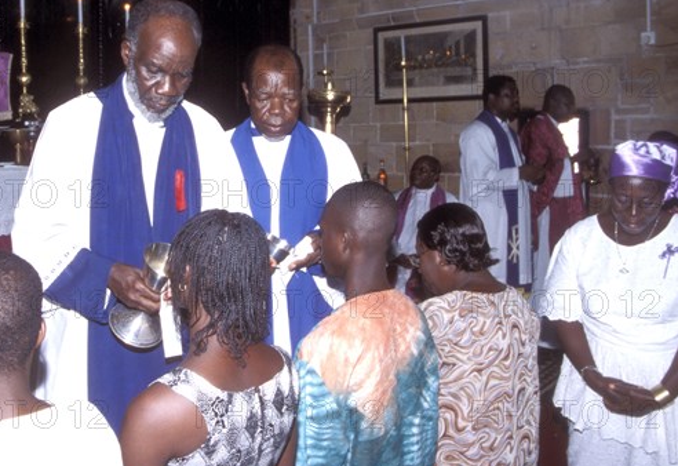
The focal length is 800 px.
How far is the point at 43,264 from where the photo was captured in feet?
8.06

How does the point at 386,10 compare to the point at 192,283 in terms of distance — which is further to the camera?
the point at 386,10

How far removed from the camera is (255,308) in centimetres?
187

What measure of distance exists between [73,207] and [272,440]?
1141mm

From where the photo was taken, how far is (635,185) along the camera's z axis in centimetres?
278

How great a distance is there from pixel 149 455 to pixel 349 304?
0.67 meters

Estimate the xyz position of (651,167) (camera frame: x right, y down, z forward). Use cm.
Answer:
(107, -22, 275)

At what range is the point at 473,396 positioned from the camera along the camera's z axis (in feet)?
7.81

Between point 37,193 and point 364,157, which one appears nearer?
point 37,193

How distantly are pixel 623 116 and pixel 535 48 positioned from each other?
3.82 feet

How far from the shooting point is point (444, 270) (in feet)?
8.32

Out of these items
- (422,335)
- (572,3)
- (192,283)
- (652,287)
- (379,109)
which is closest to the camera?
(192,283)

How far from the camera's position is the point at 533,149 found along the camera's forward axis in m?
7.15

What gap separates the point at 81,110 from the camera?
2.65m

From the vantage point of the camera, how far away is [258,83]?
3084mm

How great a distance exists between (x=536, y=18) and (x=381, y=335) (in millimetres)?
6989

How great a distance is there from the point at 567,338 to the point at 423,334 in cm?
96

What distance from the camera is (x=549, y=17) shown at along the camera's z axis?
8.24m

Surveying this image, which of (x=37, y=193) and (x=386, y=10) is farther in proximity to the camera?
(x=386, y=10)

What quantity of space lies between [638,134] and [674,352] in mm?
5535

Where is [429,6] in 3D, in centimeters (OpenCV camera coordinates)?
(101, -255, 902)

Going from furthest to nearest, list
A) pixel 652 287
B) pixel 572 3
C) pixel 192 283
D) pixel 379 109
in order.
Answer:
pixel 379 109 > pixel 572 3 > pixel 652 287 > pixel 192 283

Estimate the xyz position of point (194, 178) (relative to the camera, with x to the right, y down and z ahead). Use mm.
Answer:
(-508, -192, 2815)
